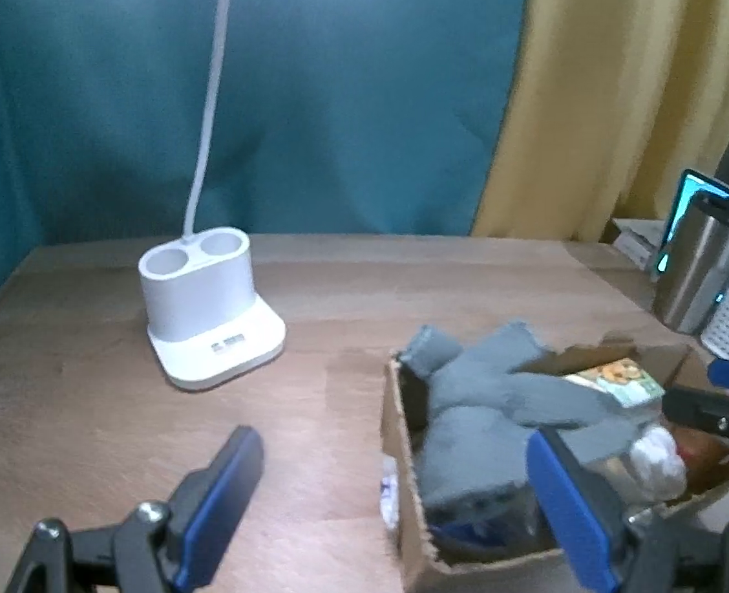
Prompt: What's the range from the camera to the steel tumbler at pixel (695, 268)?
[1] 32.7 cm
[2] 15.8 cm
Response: [1] 32.7 cm

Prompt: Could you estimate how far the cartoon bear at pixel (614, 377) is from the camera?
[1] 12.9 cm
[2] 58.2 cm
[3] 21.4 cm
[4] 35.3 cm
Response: [3] 21.4 cm

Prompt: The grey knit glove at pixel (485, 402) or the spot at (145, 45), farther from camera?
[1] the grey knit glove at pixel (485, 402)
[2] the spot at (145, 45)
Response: [2] the spot at (145, 45)

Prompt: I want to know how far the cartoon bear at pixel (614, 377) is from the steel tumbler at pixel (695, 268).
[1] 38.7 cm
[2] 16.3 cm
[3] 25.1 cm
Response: [3] 25.1 cm

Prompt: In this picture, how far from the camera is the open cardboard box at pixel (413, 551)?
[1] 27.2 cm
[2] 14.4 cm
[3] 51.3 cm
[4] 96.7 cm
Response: [2] 14.4 cm

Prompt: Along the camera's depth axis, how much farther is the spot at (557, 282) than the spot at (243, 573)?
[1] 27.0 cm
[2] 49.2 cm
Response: [1] 27.0 cm

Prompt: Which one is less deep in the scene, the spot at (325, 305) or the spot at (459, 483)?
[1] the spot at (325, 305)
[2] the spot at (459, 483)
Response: [2] the spot at (459, 483)

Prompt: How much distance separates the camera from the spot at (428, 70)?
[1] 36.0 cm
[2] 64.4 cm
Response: [1] 36.0 cm

